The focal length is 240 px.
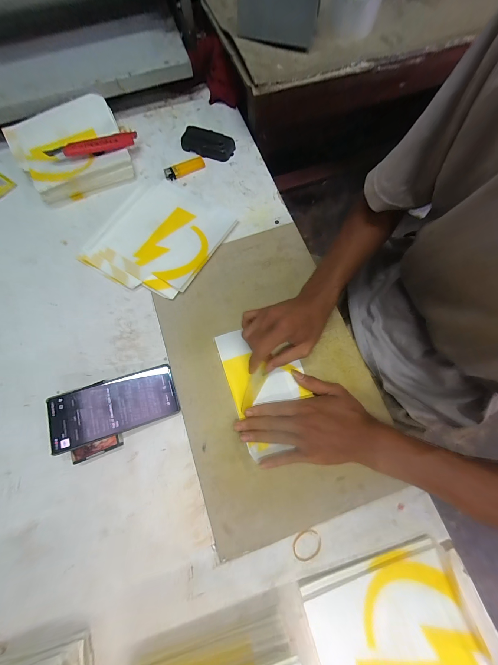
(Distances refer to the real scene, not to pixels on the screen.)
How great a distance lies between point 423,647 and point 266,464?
24.9 cm

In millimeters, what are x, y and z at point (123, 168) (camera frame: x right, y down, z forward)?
(-234, -305, 440)

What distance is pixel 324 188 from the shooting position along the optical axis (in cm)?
121.0

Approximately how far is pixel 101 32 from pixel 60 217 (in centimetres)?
39.1

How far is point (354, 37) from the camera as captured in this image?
45.1 centimetres

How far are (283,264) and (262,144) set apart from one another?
32.3 centimetres

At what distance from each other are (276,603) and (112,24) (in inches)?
39.51

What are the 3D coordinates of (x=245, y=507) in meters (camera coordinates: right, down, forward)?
(-0.005, 0.230, 0.311)

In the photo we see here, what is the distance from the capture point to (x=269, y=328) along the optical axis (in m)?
0.303

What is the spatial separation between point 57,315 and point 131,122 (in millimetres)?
447

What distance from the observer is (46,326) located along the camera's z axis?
0.382 m

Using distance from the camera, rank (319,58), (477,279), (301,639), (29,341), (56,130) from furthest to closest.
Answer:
(56,130) → (319,58) → (29,341) → (301,639) → (477,279)

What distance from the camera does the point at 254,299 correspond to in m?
0.393

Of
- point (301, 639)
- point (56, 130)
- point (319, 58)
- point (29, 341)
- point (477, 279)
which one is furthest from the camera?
point (56, 130)

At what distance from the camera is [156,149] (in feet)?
1.611

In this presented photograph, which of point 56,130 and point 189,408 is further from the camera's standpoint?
point 56,130

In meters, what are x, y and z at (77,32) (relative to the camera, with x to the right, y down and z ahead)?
(-0.338, -0.590, 0.465)

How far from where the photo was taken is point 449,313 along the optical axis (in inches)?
11.57

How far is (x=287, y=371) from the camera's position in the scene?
0.357 m

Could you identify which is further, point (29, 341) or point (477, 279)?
point (29, 341)

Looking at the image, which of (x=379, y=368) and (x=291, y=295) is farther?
(x=379, y=368)

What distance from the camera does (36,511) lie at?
0.315 metres

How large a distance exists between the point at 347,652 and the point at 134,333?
0.482 metres
